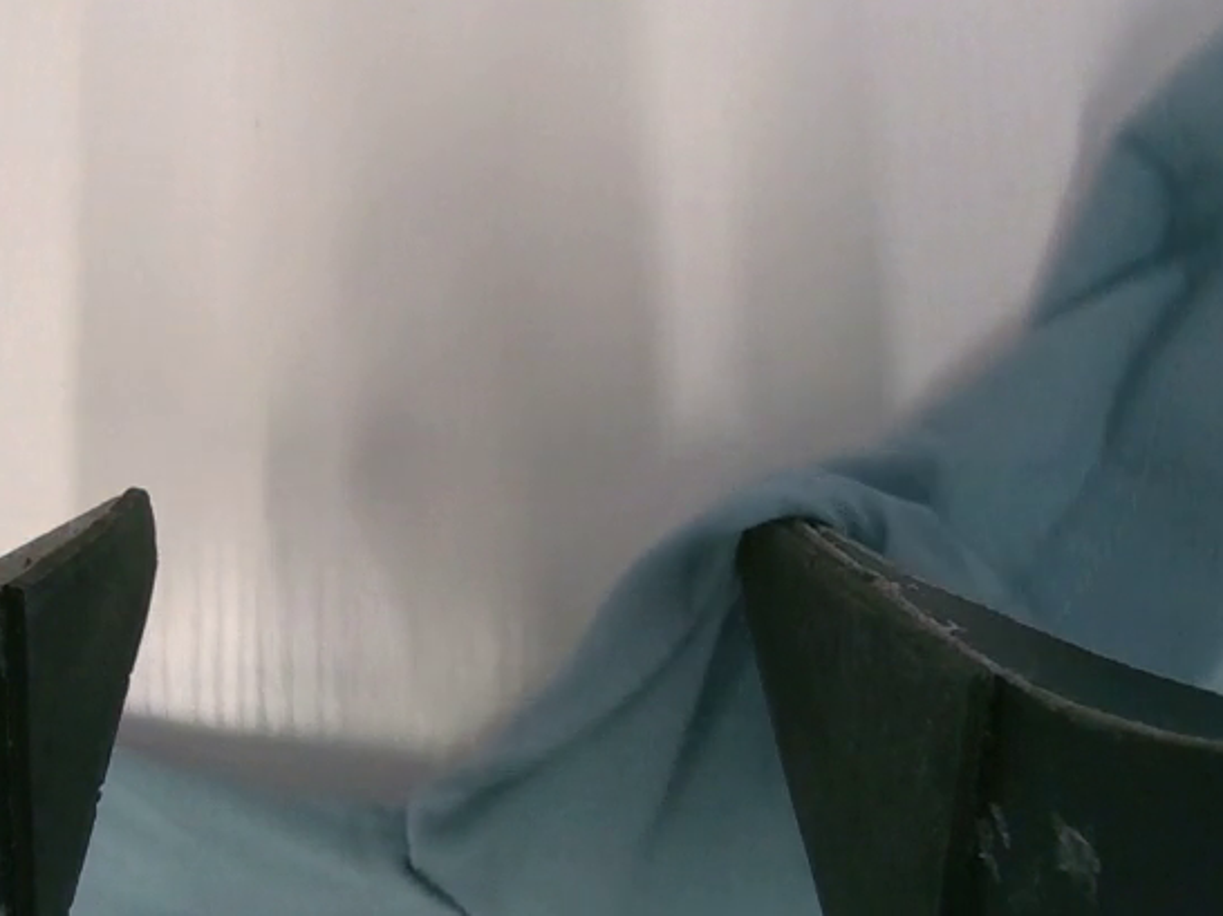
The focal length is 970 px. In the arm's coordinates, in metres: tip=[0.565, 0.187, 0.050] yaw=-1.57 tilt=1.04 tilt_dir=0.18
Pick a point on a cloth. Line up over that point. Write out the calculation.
Cloth: at (1145, 489)
Where the gripper would land: (481, 519)
Offset right in the image ≈ 0.100 m
Offset up in the image ≈ 0.004 m
Image right, in the arm's axes = (cos(yaw), sin(yaw)) = (cos(-1.57), sin(-1.57)) = (0.001, -1.000)
Image up, in the arm's axes = (-sin(yaw), cos(yaw)) = (1.000, 0.001)
Move = offset right × image right + offset up × image up = 0.100 × (0.001, -1.000) + 0.004 × (1.000, 0.001) = (0.004, -0.100) m
Goal = tip + move = (0.565, 0.187) + (0.004, -0.100) = (0.569, 0.087) m
Length of the move = √(0.004² + (-0.100)²) = 0.100 m
Already lined up (within 0.02 m)? 0.100 ≥ 0.02, so no
